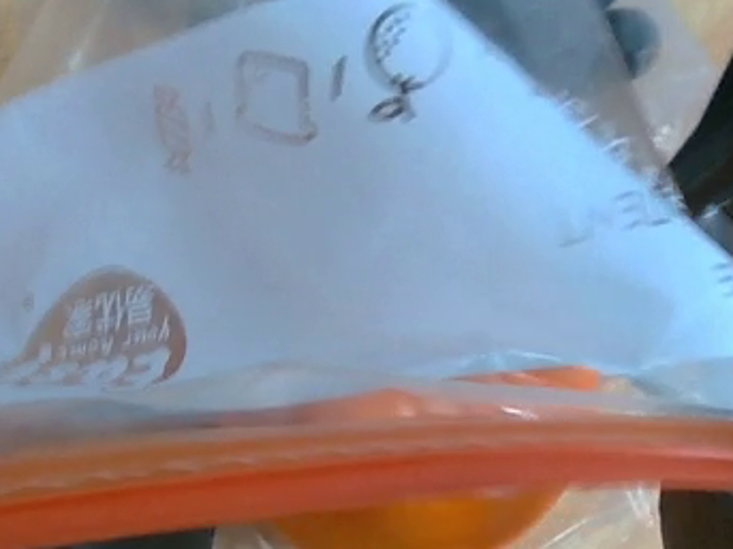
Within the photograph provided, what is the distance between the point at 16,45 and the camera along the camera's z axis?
0.621 ft

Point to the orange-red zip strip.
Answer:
(278, 460)

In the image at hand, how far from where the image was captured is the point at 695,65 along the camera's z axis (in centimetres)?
28.2

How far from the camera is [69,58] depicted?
19.2 cm

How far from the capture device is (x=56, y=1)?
0.195 m

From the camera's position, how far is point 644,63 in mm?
271
